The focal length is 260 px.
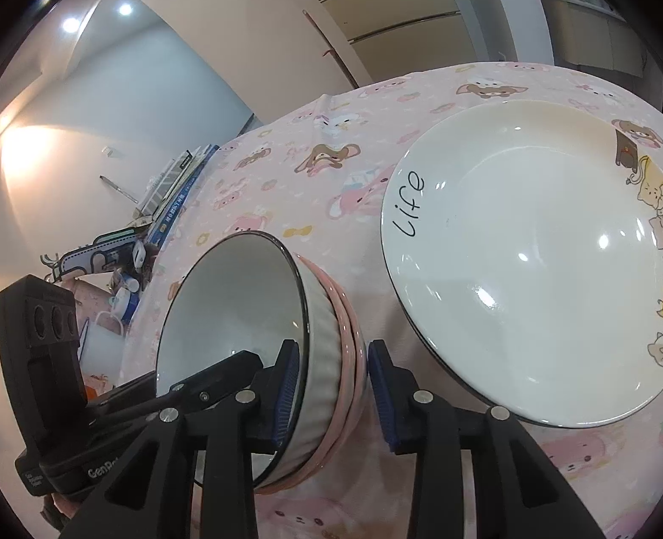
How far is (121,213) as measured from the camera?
5.508ft

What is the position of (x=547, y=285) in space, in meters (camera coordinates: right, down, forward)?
(0.122, 0.007, 0.109)

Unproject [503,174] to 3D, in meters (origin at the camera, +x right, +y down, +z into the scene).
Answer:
(0.124, -0.070, 0.149)

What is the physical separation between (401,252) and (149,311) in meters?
0.41

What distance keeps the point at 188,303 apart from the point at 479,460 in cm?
17.3

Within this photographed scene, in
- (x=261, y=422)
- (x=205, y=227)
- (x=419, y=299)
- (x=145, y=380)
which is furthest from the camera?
(x=205, y=227)

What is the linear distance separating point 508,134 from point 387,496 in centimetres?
25.2

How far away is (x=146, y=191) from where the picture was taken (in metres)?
0.52

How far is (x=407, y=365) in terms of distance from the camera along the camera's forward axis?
135 mm

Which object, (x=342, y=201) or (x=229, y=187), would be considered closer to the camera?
(x=342, y=201)

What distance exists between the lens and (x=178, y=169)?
20.05 inches

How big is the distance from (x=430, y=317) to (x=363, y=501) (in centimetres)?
11.3

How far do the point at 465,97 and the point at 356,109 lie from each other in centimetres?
16.2

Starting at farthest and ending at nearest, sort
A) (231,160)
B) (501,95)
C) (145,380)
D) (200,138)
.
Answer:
(200,138) → (231,160) → (501,95) → (145,380)

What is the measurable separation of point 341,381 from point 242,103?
13.185 feet

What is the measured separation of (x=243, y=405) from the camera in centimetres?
6.9

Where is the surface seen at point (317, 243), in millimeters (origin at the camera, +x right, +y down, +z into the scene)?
(-12, -22, 223)

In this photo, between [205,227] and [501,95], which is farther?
[205,227]

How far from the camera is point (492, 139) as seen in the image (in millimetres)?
148

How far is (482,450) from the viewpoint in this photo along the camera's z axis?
0.05m

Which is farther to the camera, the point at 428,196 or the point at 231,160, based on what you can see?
the point at 231,160

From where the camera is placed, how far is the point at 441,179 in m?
0.16

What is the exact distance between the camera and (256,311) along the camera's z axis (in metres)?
0.15
